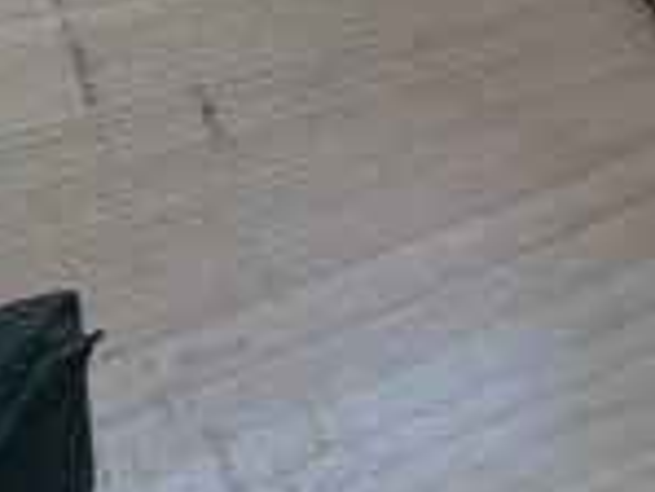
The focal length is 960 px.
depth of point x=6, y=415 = 7.9 centimetres
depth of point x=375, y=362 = 16.8 centimetres
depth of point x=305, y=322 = 17.0 centimetres
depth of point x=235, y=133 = 18.8 centimetres
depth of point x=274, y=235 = 17.8 centimetres
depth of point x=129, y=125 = 18.7 centimetres
